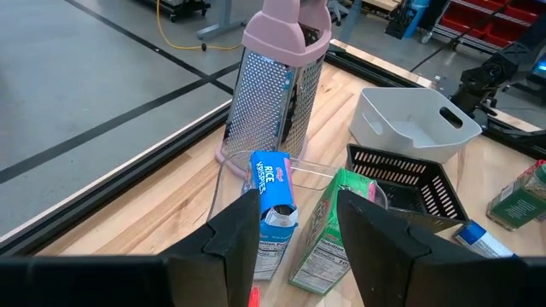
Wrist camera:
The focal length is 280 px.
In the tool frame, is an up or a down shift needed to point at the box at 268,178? down
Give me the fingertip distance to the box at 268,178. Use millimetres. 122 mm
